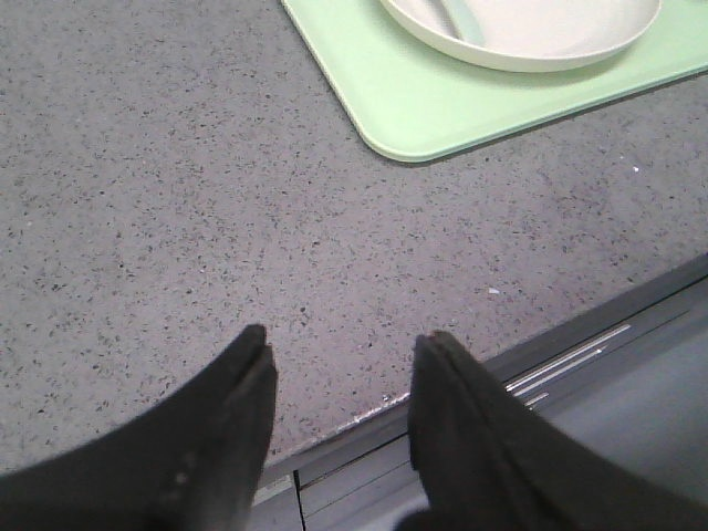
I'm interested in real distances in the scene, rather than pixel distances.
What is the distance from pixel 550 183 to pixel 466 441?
27.6 cm

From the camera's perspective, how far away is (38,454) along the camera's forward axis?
0.781 feet

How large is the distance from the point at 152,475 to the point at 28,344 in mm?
240

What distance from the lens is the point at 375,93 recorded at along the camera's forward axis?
0.366m

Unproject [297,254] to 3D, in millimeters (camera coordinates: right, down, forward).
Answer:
(-32, 8, 299)

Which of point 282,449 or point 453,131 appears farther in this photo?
point 453,131

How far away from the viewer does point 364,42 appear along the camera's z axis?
392mm

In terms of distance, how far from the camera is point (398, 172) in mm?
334

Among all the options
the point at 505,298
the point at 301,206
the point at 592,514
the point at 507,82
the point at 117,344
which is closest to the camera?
the point at 592,514

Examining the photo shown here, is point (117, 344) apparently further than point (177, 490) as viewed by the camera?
Yes

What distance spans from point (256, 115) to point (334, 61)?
72 mm

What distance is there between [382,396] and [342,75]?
0.220m

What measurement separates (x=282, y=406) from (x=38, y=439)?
0.352ft

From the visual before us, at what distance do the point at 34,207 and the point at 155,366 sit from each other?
0.124m

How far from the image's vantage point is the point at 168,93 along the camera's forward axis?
360 mm

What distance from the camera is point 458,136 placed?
348 millimetres

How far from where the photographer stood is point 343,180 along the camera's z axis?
12.91 inches

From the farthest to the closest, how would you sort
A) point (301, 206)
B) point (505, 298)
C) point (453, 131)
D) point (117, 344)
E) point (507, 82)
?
point (507, 82) > point (453, 131) > point (301, 206) > point (505, 298) > point (117, 344)

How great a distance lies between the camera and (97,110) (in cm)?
34.9

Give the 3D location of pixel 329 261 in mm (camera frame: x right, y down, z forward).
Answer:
(-14, 11, 298)

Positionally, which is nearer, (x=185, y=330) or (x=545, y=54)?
(x=185, y=330)

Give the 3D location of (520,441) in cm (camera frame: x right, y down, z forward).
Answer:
(2.3, 2.8, 7.6)

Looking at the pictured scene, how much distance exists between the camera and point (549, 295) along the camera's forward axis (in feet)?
0.962
